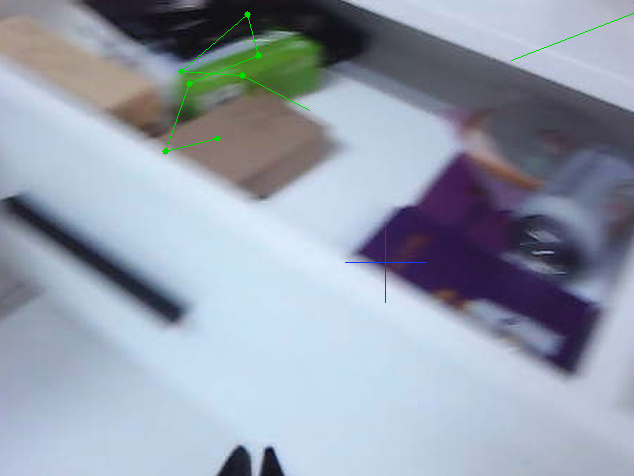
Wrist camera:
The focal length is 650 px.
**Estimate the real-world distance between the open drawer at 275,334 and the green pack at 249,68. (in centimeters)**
Roughly 26.8 cm in a straight line.

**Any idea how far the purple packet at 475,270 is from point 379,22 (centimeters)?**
~30.2 cm

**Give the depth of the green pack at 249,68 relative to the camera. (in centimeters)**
54.6 cm, roughly.

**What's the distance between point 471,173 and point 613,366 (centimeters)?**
Somewhere around 27.8 cm.

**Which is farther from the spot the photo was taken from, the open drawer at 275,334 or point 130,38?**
Point 130,38 sits farther back.

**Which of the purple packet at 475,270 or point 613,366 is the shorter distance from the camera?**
Point 613,366 is the nearer one.

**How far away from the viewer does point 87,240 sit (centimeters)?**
Looks like 42.8 cm.

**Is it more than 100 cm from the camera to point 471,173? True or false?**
false

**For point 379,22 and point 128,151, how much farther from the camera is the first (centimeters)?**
Close to 29.3 cm.

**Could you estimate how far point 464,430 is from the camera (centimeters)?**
Looks like 32.0 cm.

